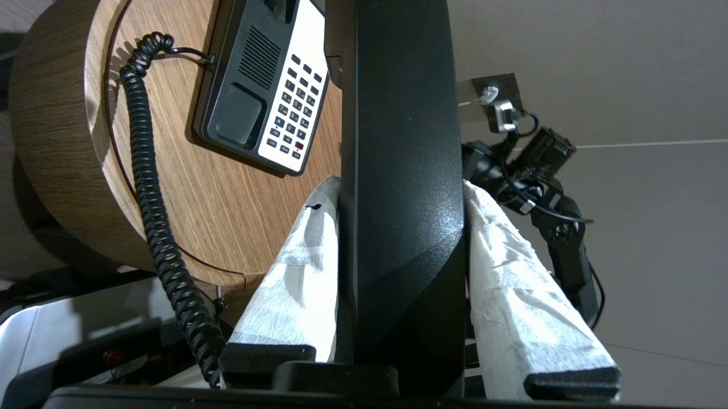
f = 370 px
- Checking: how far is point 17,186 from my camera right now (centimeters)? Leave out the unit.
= 69.9
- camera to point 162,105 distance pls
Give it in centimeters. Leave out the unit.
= 35.2
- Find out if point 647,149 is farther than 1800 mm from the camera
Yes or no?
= No.
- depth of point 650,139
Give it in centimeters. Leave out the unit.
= 91.5
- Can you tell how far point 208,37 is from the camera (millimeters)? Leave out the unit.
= 384
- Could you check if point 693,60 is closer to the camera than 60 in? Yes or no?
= Yes.
